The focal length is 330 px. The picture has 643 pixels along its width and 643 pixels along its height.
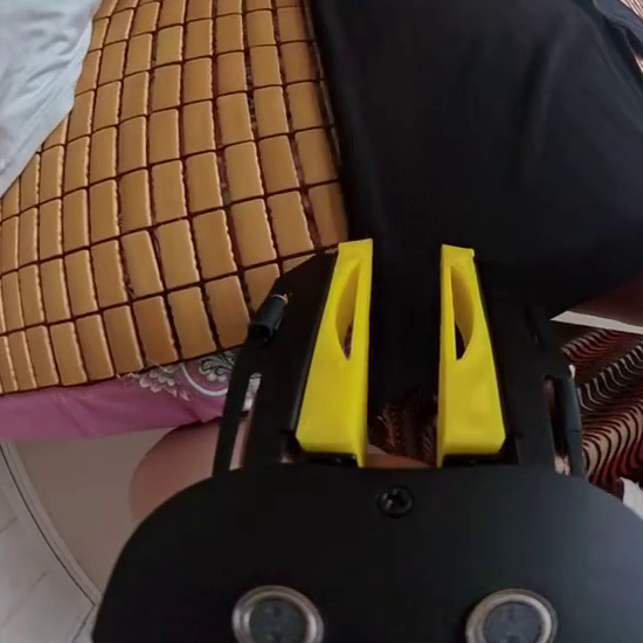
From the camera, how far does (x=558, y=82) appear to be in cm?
21.8

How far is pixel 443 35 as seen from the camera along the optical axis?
216 millimetres

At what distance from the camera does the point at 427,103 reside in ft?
0.71

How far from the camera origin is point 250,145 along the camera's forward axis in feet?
0.70

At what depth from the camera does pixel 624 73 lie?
223 mm

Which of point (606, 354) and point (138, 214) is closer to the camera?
point (138, 214)

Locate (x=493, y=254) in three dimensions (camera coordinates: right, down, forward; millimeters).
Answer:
(129, -47, 221)

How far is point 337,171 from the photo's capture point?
0.21m

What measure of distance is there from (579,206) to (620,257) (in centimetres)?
8.6

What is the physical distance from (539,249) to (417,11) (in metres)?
0.26

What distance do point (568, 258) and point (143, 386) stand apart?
1.178ft

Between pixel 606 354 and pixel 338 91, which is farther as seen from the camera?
pixel 606 354

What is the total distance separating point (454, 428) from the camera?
0.216 feet

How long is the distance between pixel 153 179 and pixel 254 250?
92 mm

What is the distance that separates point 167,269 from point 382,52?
0.24m

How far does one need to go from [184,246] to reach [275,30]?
0.19 meters

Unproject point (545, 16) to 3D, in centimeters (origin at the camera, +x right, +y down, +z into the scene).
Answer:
(25.6, -36.8, 21.7)

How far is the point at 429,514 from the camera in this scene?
5.1 centimetres

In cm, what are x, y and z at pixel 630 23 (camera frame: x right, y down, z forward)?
(49.9, -48.5, 22.0)

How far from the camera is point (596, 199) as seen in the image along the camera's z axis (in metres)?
0.22

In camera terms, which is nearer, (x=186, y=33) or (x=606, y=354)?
(x=186, y=33)
